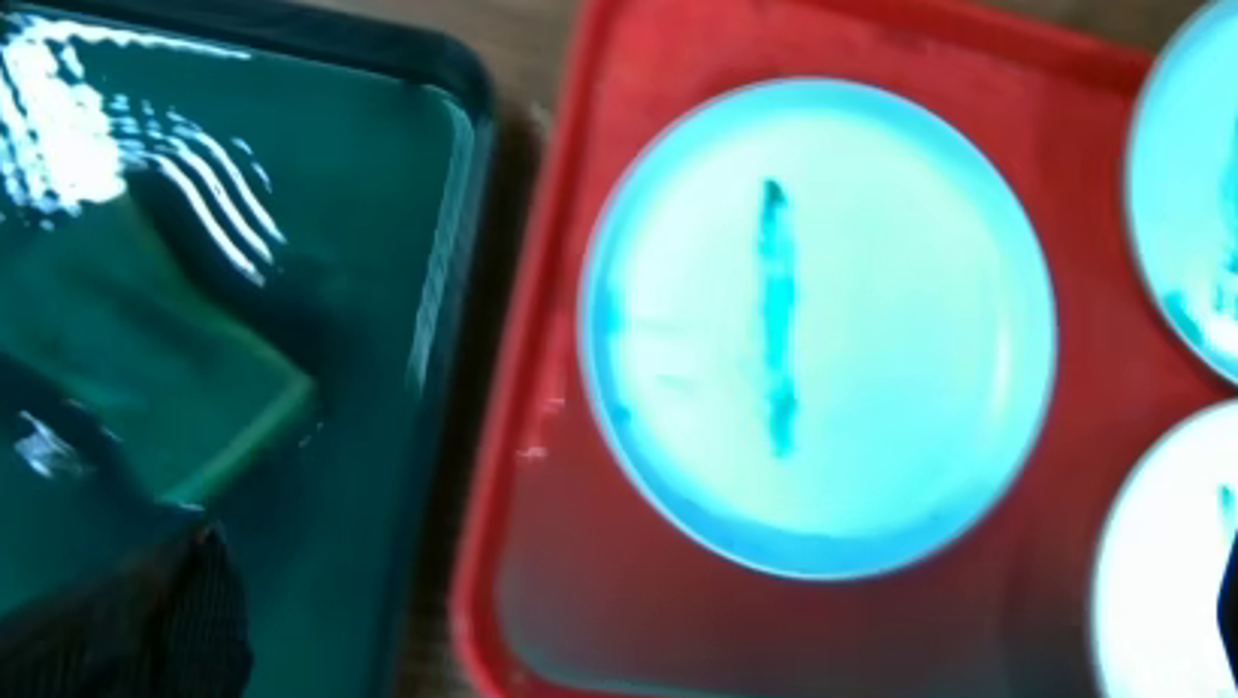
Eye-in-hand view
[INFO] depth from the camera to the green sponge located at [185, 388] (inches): 12.8
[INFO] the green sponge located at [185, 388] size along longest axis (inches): 4.0
